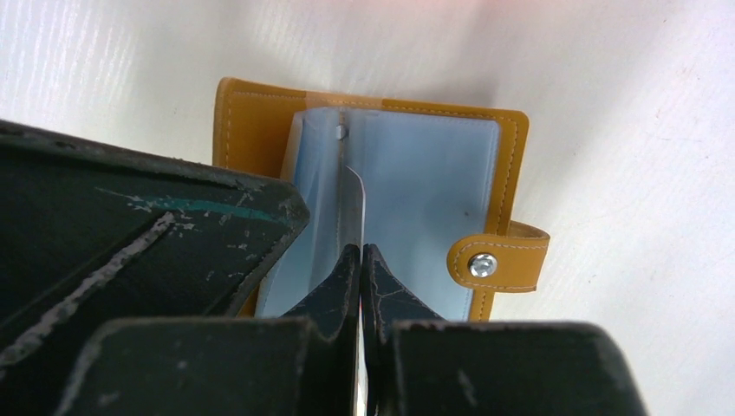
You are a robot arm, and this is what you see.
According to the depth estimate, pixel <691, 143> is 0.169 m from the camera.
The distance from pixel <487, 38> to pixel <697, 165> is 0.116 m.
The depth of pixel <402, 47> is 0.157 m.
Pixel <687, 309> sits 0.194 m from the camera.
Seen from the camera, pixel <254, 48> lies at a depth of 0.156 m.
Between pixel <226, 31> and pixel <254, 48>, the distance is 0.013 m.
